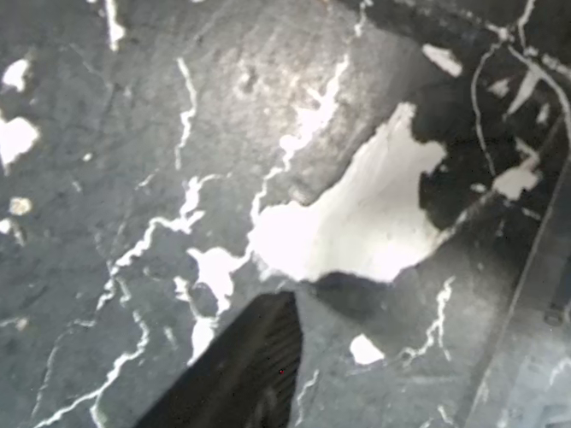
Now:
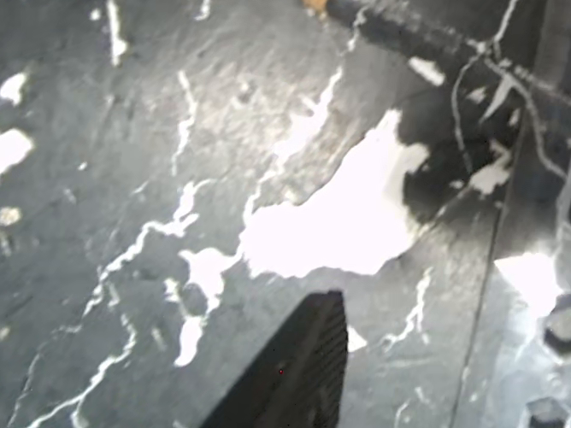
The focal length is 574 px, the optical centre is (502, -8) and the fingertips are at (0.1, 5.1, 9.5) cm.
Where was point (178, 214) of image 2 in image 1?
[184, 210]
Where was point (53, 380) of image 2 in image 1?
[71, 373]
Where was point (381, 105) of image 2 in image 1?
[393, 97]
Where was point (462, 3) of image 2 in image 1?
out of view
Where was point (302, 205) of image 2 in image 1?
[311, 205]
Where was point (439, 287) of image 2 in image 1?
[461, 300]
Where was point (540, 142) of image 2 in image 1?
out of view
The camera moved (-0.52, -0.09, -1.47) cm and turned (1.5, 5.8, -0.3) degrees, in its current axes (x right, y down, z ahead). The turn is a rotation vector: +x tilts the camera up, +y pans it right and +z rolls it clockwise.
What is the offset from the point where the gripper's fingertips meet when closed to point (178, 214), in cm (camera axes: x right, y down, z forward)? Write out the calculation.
In image 1: (184, 210)
Lens distortion: small
Without the rotation = (184, 210) rotated by (-1.5, -5.8, 0.3) degrees = (98, 240)
Disparity in x = 98 - 178 = -80 px
Pixels from centre = 98 - 502 = -404 px
Depth = (focal length * move right - pixels from centre * move ahead) / disparity = (574 * (-0.52) - (-404) * (-1.47)) / (-80) = (-298.48 - 593.88) / (-80) = -892.36 / (-80) = 11.2 cm
Right of the camera ~ -6.3 cm
Down from the camera ~ 4.0 cm
From the fingertips = (right, down, depth) - fingertips = (-6.3, 4.0, 11.2) - (0.1, 5.1, 9.5) = (-6.4, -1.1, 1.7) cm
Is that point where the fingertips would close? no
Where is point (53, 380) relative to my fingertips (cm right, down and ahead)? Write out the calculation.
In image 1: (71, 373)
Lens distortion: small
Without the rotation = (71, 373) rotated by (-1.5, -5.8, 0.3) degrees = (-40, 428)
Disparity in x = -40 - 53 = -93 px
Pixels from centre = -40 - 502 = -542 px
Depth = (focal length * move right - pixels from centre * move ahead) / disparity = (574 * (-0.52) - (-542) * (-1.47)) / (-93) = (-298.48 - 796.74) / (-93) = -1095.22 / (-93) = 11.8 cm
Right of the camera ~ -9.2 cm
Down from the camera ~ 7.5 cm
From the fingertips = (right, down, depth) - fingertips = (-9.2, 7.5, 11.8) - (0.1, 5.1, 9.5) = (-9.3, 2.4, 2.3) cm
Is that point where the fingertips would close? no
